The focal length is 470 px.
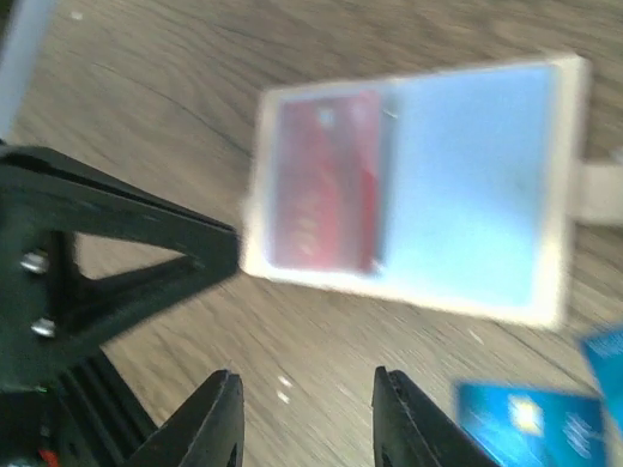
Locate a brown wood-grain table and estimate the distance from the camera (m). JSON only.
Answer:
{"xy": [279, 40], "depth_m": 0.270}

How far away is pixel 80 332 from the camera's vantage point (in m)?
0.143

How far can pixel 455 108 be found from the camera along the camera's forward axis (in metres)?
0.202

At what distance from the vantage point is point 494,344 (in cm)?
18.9

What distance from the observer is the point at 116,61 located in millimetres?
367

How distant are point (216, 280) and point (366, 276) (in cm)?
8.1

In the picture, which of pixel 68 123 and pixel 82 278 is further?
pixel 68 123

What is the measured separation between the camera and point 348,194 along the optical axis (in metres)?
0.228

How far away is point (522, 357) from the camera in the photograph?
7.18 inches

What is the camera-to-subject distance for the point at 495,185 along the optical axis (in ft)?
0.623

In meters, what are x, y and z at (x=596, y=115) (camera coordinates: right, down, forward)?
(0.106, -0.044, 0.176)

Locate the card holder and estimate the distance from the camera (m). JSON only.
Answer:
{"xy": [415, 188], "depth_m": 0.207}

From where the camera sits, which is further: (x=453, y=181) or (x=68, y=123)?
(x=68, y=123)

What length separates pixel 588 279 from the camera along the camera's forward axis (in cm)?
17.2

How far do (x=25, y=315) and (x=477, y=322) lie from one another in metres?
0.163

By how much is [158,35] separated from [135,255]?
16.2 centimetres

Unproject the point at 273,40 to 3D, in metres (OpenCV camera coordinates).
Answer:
(-0.022, -0.114, 0.272)

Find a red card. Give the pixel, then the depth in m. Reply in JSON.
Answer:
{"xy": [327, 183], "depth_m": 0.238}

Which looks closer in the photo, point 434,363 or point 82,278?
point 82,278

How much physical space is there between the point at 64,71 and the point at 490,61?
1.242 ft
